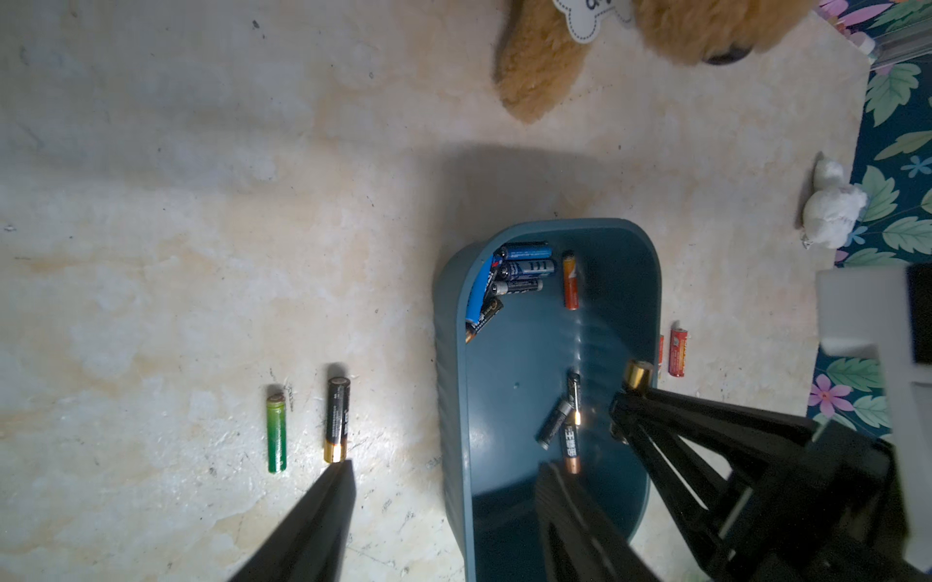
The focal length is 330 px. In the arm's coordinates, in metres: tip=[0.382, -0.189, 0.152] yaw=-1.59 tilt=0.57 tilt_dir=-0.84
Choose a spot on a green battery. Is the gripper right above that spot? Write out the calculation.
Green battery: at (276, 401)
Going straight down, the gripper lands at: (366, 355)
Gap right in the picture ≈ -0.053 m
Gap up in the picture ≈ -0.017 m
Picture right, in the arm's axes = (cos(yaw), sin(yaw)) = (cos(-1.59), sin(-1.59)) = (-0.019, -1.000)
Picture up, in the arm's axes = (-sin(yaw), cos(yaw)) = (1.000, -0.019)
Move = gap right × picture right + gap up × picture up = -0.053 × (-0.019, -1.000) + (-0.017) × (1.000, -0.019) = (-0.016, 0.053) m
New position = tip + move = (0.382, -0.189) + (-0.016, 0.053) = (0.366, -0.136) m
Length of the move = √((-0.016)² + 0.053²) = 0.055 m
Lined up (within 0.02 m)? 0.055 ≥ 0.02, so no
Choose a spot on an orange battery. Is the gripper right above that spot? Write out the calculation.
Orange battery: at (571, 282)
Going straight down, the gripper lands at: (366, 355)
Gap right in the picture ≈ 0.165 m
Gap up in the picture ≈ 0.042 m
Picture right, in the arm's axes = (cos(yaw), sin(yaw)) = (cos(-1.59), sin(-1.59)) = (-0.019, -1.000)
Picture up, in the arm's axes = (-sin(yaw), cos(yaw)) = (1.000, -0.019)
Move = gap right × picture right + gap up × picture up = 0.165 × (-0.019, -1.000) + 0.042 × (1.000, -0.019) = (0.039, -0.166) m
New position = tip + move = (0.382, -0.189) + (0.039, -0.166) = (0.421, -0.355) m
Length of the move = √(0.039² + (-0.166)²) = 0.171 m
Lined up (within 0.02 m)? 0.171 ≥ 0.02, so no
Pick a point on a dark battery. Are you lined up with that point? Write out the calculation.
Dark battery: at (561, 411)
Going straight down, the gripper lands at: (366, 355)
Gap right in the picture ≈ 0.165 m
Gap up in the picture ≈ -0.065 m
Picture right, in the arm's axes = (cos(yaw), sin(yaw)) = (cos(-1.59), sin(-1.59)) = (-0.019, -1.000)
Picture up, in the arm's axes = (-sin(yaw), cos(yaw)) = (1.000, -0.019)
Move = gap right × picture right + gap up × picture up = 0.165 × (-0.019, -1.000) + (-0.065) × (1.000, -0.019) = (-0.068, -0.164) m
New position = tip + move = (0.382, -0.189) + (-0.068, -0.164) = (0.314, -0.353) m
Length of the move = √((-0.068)² + (-0.164)²) = 0.178 m
Lined up (within 0.02 m)? 0.178 ≥ 0.02, so no
